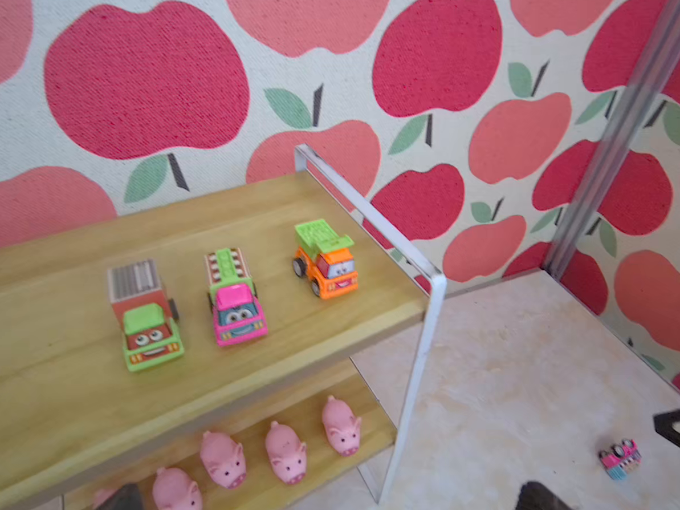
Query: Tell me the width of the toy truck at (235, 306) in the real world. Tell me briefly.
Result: Close to 1 inch.
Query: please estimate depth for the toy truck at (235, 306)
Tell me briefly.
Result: About 9 inches from the camera.
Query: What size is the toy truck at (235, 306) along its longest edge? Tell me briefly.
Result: It measures roughly 2 inches.
